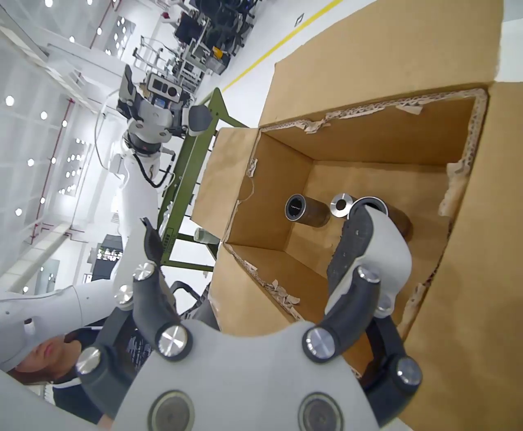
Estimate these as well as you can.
Q1. Confirm or deny: the round metal tube @ column 304, row 210 is wider than 3.2 cm.
(A) No
(B) Yes
A1. B

Q2. So how long's the round metal tube @ column 304, row 210?
(A) 24.3 cm
(B) 14.5 cm
(C) 40.8 cm
(D) 8.6 cm
A2. D

Q3. Estimate the distance between the camera and the box.
(A) 10.6 cm
(B) 21.9 cm
(C) 15.2 cm
(D) 31.5 cm
A3. C

